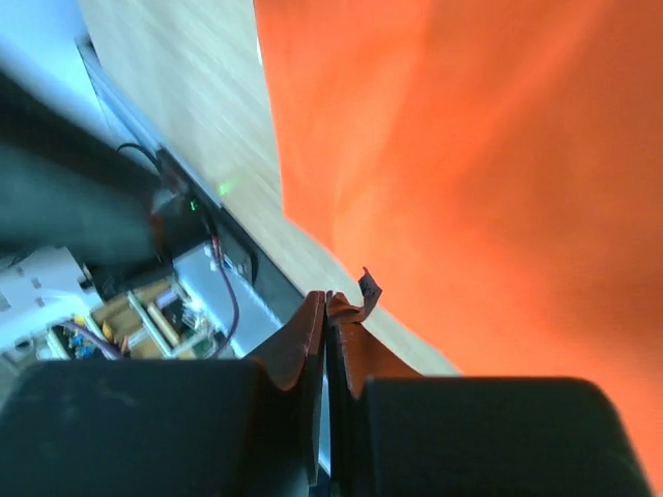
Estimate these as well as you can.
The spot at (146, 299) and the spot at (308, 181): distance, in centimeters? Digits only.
461.6
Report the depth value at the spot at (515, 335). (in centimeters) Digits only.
15.6
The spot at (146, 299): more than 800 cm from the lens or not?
no
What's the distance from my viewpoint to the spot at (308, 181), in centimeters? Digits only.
22.6
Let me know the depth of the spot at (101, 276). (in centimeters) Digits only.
39.8
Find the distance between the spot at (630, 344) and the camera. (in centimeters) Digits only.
12.2
